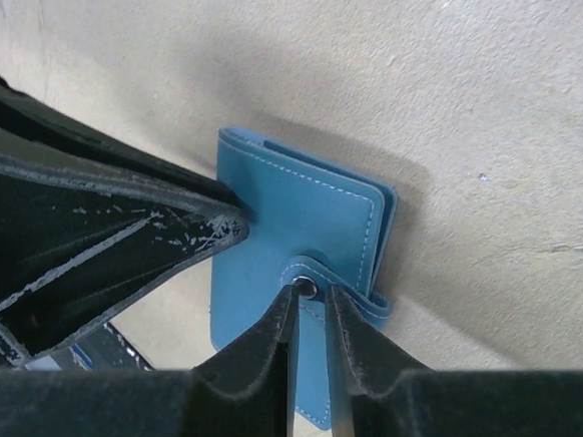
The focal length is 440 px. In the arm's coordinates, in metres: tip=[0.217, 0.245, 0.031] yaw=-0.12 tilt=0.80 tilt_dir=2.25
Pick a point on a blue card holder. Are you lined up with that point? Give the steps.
Blue card holder: pixel (321, 210)
Spot straight below the gripper: (317, 288)
Offset right in the picture: about -0.001 m
Offset up in the picture: about 0.027 m
Picture right, in the arm's axes = (cos(yaw), sin(yaw)) = (cos(-0.12), sin(-0.12)) = (0.993, -0.120)
Picture up, in the arm's axes = (-sin(yaw), cos(yaw)) = (0.120, 0.993)
Move = offset right * picture right + offset up * picture up = -0.001 * (0.993, -0.120) + 0.027 * (0.120, 0.993) = (0.002, 0.027) m
Goal = tip + move = (0.217, 0.245) + (0.002, 0.027) = (0.219, 0.272) m
Distance to move = sqrt(0.002^2 + 0.027^2) = 0.027 m
Lined up (within 0.02 m)? 0.027 >= 0.02, so no
